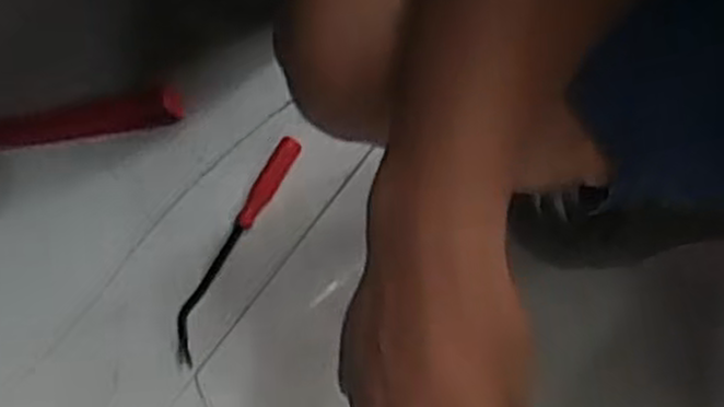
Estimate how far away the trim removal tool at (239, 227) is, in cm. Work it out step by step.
Edges: (288, 135), (177, 355)
Actual span across the line of sight ≈ 21.7 cm
Span in the image = sqrt((288 - 177)^2 + (355 - 135)^2) = 246 px
Focal length ≈ 860 px
Distance = focal length * actual span / span in the image = 860 * 21.7 / 246 = 75.9 cm
